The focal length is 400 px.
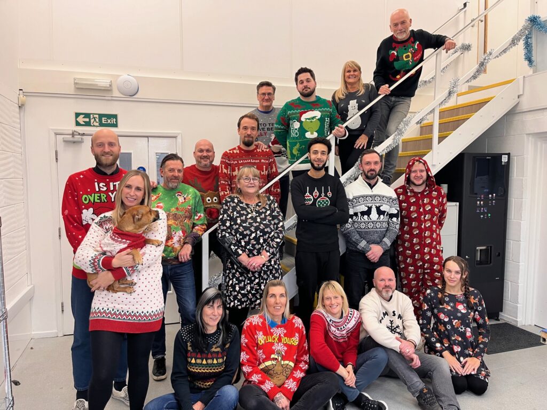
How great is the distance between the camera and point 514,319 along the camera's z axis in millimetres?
4094

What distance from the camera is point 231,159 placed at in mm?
3131

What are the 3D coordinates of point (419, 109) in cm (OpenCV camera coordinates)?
(182, -120, 504)

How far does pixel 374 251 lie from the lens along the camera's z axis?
9.95 ft

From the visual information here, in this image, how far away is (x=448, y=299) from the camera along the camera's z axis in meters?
2.91

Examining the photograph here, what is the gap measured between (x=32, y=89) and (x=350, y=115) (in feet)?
9.46

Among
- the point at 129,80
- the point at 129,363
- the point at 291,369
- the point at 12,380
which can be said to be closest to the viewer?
the point at 129,363

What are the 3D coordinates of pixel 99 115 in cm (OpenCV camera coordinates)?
(-168, -87, 389)

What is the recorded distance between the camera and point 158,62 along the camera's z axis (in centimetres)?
407

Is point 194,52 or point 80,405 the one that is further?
point 194,52

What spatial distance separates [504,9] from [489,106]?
2421mm

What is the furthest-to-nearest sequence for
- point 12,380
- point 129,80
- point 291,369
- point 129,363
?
1. point 129,80
2. point 12,380
3. point 291,369
4. point 129,363

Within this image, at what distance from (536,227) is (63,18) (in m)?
5.01

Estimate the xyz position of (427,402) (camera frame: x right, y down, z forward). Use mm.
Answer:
(975, 1248, 2543)

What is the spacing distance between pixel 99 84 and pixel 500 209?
4.16 m

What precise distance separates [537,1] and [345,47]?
195 centimetres

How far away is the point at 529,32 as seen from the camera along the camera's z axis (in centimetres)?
404

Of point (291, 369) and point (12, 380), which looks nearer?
point (291, 369)

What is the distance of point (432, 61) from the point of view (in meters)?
5.16

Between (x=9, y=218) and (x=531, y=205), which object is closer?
(x=9, y=218)

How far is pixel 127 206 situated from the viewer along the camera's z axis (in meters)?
2.05

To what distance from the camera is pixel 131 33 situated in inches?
157

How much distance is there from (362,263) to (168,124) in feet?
7.83
